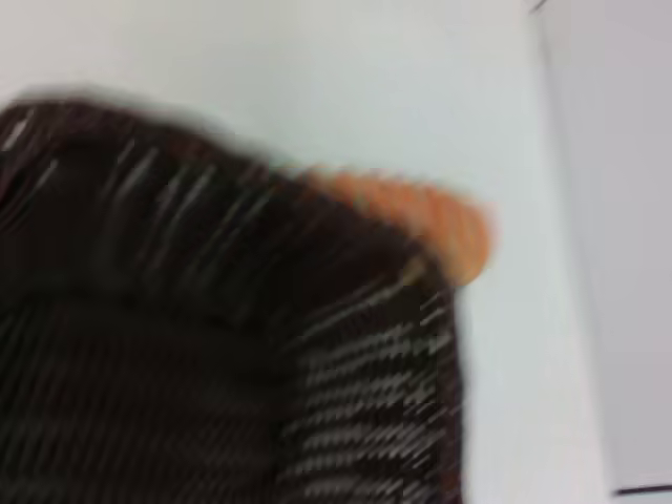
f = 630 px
estimated depth of the spot at pixel (156, 36) (centimeters) = 36.3
camera depth of the spot at pixel (618, 54) (centimeters) = 49.2
depth at the spot at pixel (440, 27) (centimeters) = 51.1
real distance the spot at pixel (223, 85) to the spot at pixel (618, 54) (centimeters) = 30.9
camera-nearest of the spot at pixel (645, 239) and the spot at pixel (274, 132) = spot at pixel (274, 132)
the spot at pixel (396, 61) camera distance (centimeters) = 47.0
estimated depth of the spot at pixel (223, 85) (centimeters) = 37.8
